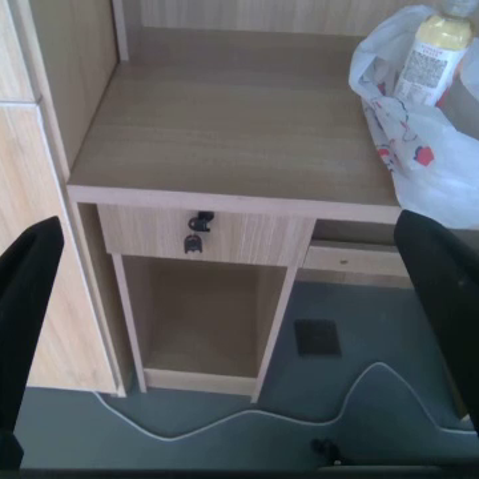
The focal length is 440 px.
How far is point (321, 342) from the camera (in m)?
1.078
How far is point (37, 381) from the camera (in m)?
0.913
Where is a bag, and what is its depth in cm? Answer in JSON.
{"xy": [469, 152], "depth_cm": 41.5}
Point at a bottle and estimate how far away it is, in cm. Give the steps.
Location: (445, 33)
Edge pixels: (415, 38), (461, 60)
Size in pixels = √((461 - 415)² + (60 - 38)²) = 51 px
Physical size ≈ 5.8 cm
Depth = focal length × physical size / size in pixels = 440 × 5.8 / 51 = 50.0 cm
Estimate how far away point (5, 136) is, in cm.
46.2
